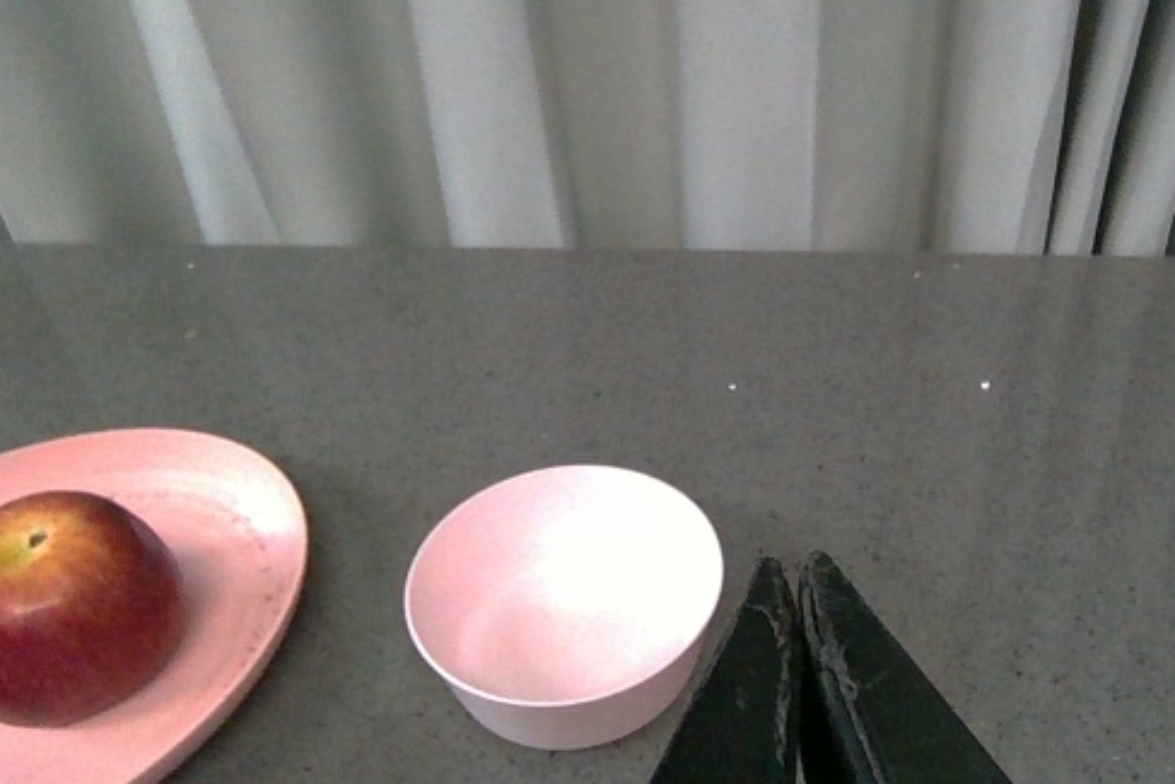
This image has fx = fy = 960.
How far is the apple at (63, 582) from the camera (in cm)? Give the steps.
True size ≈ 8.5 cm
Edges: (63, 493), (63, 724)
Size in pixels = 724 - 493 = 231 px
Depth = focal length * true size / size in pixels = 960 * 8.5 / 231 = 35.3 cm
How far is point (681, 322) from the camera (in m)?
0.625
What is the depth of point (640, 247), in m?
0.728
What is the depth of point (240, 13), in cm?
61.8
